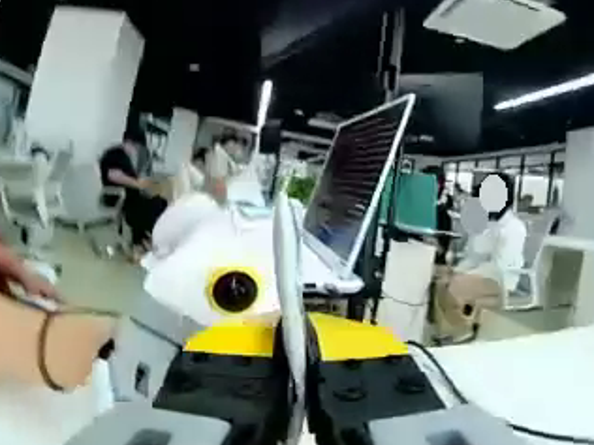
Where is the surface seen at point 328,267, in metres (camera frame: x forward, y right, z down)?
(0.554, 0.043, 0.063)

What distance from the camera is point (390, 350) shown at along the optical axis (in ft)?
0.30

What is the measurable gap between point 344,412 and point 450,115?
6.830 ft

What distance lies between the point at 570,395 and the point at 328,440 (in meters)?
0.51

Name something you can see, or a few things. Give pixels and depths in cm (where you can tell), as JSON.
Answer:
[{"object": "table", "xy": [593, 383], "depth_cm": 41.1}, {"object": "tube", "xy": [288, 290]}, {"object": "open laptop", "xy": [359, 177]}]

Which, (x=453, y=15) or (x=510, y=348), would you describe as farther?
(x=453, y=15)

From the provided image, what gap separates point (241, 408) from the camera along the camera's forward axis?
72mm

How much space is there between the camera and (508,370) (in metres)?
0.50

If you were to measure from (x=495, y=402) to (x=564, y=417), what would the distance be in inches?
3.66

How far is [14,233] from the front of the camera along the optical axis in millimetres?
2848

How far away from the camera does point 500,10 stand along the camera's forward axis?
266.5cm

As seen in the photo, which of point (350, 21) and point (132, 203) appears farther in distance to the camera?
point (132, 203)

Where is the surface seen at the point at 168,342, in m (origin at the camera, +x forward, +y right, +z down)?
(0.192, -0.065, 0.064)

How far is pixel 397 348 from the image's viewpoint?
0.301ft

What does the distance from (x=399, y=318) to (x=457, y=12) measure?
104.40 inches

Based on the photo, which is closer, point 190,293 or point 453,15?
point 190,293

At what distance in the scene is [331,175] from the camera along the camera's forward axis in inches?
28.81

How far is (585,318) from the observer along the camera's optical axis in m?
2.58
